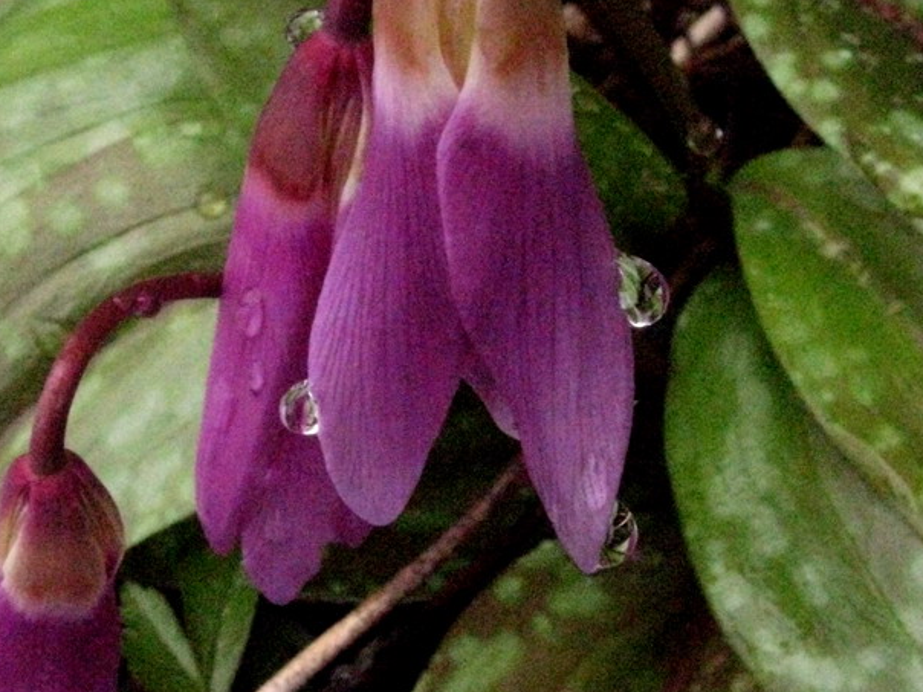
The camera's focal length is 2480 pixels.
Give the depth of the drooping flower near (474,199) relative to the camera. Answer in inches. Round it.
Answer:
Estimated at 4 inches.
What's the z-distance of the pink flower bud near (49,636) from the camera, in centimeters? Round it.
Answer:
Roughly 12 centimeters from the viewpoint.
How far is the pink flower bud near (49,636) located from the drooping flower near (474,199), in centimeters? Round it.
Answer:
roughly 3 centimeters
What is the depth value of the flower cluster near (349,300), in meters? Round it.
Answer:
Approximately 0.11 meters.
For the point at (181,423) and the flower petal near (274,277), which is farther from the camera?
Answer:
The point at (181,423) is deeper.
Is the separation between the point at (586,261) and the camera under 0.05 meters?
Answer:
nope
